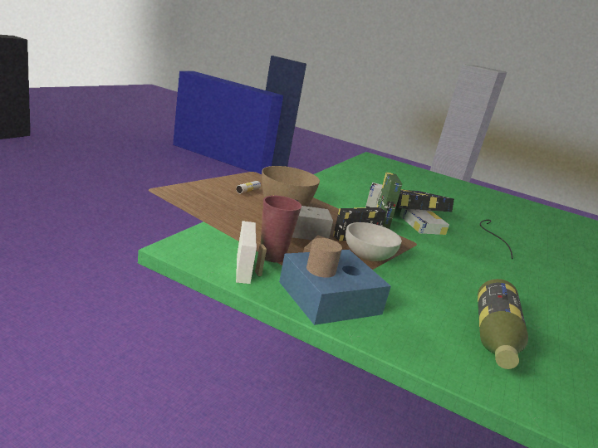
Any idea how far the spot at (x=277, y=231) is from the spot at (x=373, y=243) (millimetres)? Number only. 257
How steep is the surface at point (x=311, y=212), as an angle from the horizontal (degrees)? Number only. 1
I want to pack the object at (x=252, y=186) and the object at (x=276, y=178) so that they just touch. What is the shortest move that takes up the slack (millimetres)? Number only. 39
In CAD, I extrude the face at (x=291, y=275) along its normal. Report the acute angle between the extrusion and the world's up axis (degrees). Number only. 90
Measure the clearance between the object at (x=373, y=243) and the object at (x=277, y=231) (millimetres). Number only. 123
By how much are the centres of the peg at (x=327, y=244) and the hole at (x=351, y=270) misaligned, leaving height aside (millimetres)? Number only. 53
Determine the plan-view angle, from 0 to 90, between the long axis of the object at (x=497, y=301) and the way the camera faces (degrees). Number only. 14
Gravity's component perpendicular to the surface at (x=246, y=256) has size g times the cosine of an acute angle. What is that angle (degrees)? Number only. 90
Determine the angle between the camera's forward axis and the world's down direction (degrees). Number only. 68
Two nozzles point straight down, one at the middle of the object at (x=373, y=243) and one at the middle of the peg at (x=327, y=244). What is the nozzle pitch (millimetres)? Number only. 235
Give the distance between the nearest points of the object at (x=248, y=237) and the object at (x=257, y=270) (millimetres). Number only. 8
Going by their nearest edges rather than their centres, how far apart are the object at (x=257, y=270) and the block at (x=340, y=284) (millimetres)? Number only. 32
